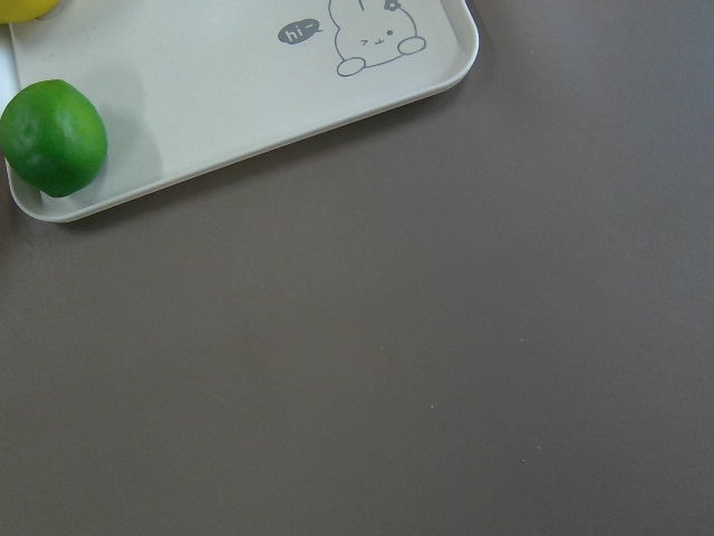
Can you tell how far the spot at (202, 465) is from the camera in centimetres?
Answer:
Approximately 29 centimetres.
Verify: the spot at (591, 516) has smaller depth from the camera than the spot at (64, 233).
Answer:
Yep.
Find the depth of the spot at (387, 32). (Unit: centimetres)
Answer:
Approximately 34 centimetres.
